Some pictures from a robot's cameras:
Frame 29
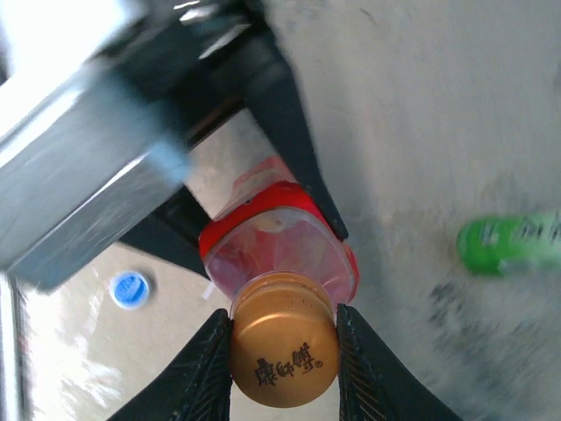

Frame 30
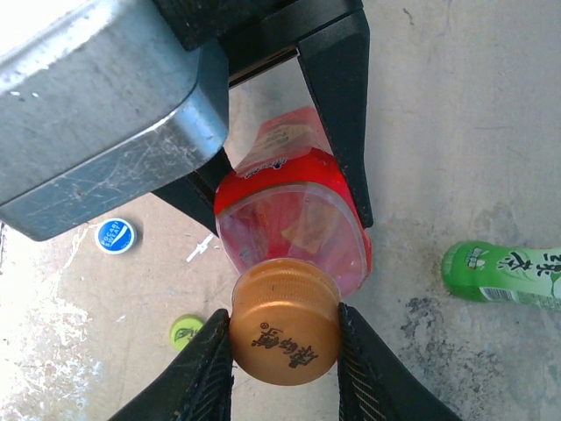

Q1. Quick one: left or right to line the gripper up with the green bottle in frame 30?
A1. right

